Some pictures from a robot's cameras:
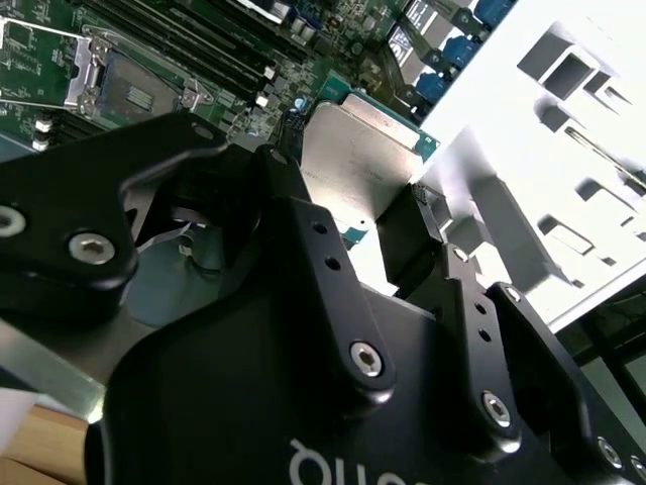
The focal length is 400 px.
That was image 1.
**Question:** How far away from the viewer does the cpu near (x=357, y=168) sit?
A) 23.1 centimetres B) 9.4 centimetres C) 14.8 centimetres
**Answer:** C)

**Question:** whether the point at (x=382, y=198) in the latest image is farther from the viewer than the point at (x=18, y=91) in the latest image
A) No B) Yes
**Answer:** A)

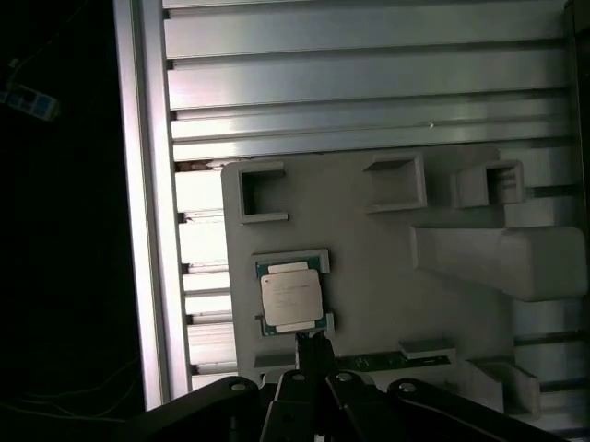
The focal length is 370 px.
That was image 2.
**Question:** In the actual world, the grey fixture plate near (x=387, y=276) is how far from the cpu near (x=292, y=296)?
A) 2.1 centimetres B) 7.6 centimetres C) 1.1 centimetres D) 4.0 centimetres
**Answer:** B)

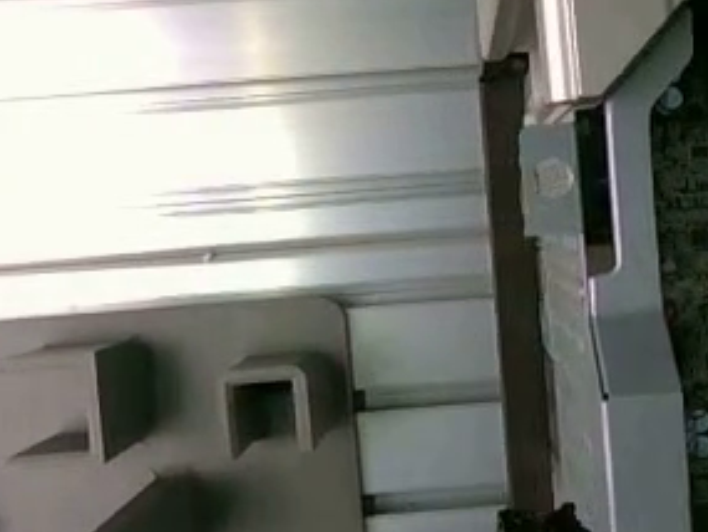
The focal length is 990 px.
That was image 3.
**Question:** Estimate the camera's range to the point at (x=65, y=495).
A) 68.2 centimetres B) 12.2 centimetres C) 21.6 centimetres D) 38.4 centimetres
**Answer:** D)

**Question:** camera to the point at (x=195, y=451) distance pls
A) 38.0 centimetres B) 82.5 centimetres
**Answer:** A)

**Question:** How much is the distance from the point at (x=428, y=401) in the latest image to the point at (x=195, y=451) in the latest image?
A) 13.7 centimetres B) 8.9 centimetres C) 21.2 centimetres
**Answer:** B)

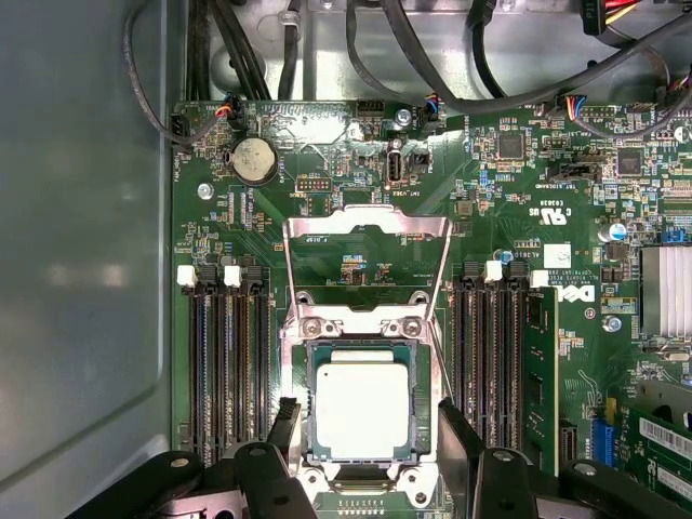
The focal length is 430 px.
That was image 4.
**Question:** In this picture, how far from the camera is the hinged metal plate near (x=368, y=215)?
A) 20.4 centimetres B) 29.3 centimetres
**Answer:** A)

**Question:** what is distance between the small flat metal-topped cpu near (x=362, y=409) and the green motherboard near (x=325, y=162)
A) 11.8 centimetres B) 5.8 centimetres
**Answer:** A)

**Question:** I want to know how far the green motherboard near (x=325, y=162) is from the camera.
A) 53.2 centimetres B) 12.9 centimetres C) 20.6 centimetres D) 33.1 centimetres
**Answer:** C)

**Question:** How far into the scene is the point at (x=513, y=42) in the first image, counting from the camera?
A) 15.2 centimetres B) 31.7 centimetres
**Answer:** A)

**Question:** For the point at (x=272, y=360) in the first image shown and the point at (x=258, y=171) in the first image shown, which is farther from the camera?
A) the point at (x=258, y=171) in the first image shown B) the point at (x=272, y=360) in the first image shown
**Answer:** A)

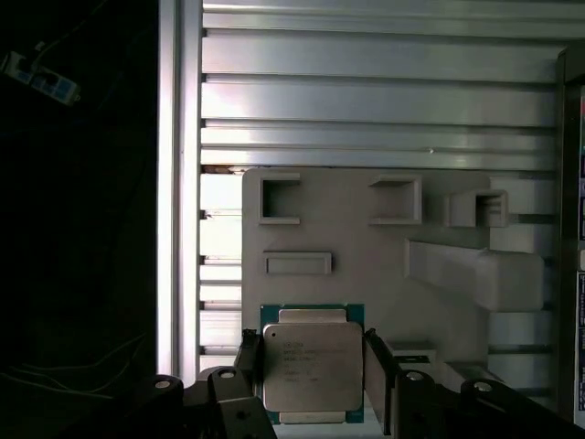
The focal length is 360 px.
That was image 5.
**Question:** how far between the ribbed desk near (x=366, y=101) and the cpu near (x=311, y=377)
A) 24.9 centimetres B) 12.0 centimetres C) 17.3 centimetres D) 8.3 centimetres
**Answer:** A)

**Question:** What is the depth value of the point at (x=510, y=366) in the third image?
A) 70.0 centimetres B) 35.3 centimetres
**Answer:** B)

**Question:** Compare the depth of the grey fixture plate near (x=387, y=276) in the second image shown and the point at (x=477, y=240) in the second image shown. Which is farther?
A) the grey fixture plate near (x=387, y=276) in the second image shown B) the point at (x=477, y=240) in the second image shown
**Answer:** A)

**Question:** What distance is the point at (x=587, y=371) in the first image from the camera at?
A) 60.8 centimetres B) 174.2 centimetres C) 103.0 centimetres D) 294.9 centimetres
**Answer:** B)

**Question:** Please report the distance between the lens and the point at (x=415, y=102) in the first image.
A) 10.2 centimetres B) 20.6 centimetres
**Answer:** B)

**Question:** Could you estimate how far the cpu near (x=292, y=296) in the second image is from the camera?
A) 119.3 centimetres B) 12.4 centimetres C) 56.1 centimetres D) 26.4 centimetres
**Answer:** D)

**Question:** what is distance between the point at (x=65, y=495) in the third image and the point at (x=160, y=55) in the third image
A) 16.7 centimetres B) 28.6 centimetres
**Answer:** A)

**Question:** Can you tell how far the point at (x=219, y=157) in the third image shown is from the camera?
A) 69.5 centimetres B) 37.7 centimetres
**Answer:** B)

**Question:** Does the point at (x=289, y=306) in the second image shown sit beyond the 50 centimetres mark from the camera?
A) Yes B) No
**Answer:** B)

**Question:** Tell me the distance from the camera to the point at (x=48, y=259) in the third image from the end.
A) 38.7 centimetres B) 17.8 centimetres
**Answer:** A)

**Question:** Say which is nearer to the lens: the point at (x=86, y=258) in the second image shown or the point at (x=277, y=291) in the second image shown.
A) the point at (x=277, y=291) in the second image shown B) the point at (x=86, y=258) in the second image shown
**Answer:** A)

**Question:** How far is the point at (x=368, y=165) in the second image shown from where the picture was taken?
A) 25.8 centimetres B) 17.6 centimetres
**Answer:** A)

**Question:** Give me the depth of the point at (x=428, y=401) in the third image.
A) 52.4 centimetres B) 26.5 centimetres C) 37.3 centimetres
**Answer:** C)

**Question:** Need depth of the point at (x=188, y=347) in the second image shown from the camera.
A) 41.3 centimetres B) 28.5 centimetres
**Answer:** B)

